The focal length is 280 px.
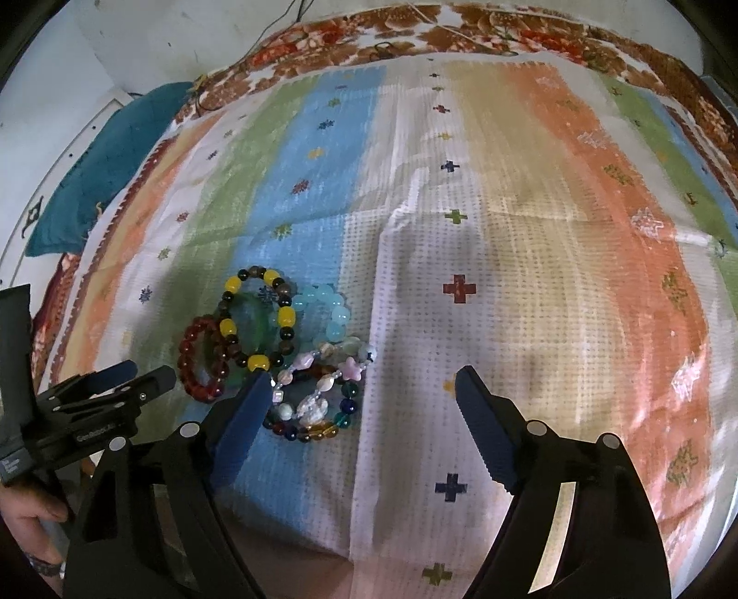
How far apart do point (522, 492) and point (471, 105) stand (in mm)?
354

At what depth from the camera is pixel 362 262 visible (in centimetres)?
19.5

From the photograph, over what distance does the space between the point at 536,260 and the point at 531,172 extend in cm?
9.3

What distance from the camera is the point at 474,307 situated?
161mm

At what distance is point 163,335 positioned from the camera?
0.221m

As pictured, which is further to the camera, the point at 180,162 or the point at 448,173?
the point at 180,162

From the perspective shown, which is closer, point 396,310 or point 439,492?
point 439,492

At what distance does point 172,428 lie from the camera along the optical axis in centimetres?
17.4

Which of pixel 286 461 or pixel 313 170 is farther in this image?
pixel 313 170

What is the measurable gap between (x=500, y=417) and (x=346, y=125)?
328 millimetres

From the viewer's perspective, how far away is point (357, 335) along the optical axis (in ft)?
0.567

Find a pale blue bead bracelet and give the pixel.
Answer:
(324, 298)

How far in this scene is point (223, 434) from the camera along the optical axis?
0.068m

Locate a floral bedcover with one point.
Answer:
[461,27]

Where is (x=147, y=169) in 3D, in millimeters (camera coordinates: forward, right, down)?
(465, -524, -312)

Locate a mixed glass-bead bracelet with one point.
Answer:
(318, 409)

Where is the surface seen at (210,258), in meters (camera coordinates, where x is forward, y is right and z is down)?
(0.249, -0.156, -0.042)

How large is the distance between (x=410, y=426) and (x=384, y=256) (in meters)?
0.110

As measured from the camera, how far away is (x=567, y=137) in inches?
8.30

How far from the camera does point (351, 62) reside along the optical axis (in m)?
0.407
